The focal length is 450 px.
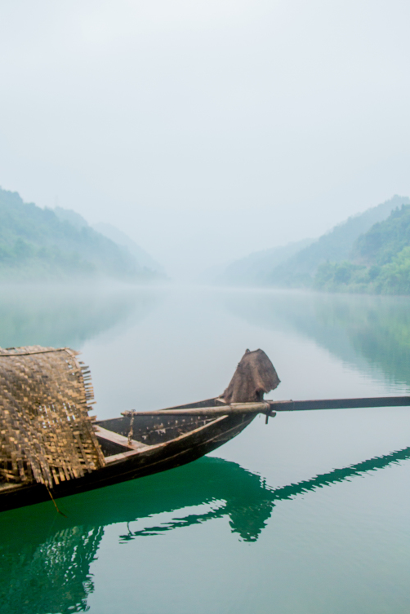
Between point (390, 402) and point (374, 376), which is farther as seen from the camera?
point (374, 376)

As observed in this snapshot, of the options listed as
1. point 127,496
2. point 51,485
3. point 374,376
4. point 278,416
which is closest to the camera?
point 51,485

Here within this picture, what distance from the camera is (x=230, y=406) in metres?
6.58

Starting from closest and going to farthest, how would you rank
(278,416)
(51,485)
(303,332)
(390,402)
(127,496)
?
(51,485) → (127,496) → (390,402) → (278,416) → (303,332)

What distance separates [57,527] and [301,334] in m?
20.3

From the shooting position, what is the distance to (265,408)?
6681 mm

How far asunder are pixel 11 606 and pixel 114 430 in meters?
3.14

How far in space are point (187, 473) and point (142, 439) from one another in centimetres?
88

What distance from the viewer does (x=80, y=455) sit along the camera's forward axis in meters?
5.24

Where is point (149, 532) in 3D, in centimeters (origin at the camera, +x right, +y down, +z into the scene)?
(-67, 271, 542)

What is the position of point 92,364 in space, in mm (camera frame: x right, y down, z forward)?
(-3822, 1988, 15236)

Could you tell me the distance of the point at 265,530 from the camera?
561 cm

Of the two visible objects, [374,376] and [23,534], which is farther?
[374,376]

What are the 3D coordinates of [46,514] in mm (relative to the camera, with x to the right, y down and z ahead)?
(-1975, 2597, 5608)

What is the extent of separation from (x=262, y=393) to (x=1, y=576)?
160 inches

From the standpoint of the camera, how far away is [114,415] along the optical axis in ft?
32.8

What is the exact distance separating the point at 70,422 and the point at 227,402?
3027 mm

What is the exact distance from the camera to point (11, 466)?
4835 mm

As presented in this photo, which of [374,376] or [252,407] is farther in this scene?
[374,376]

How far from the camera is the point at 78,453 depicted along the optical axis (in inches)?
206

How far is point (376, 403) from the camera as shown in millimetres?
7548

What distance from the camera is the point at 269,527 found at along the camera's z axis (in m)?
5.66

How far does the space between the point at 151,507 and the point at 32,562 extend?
65.9 inches
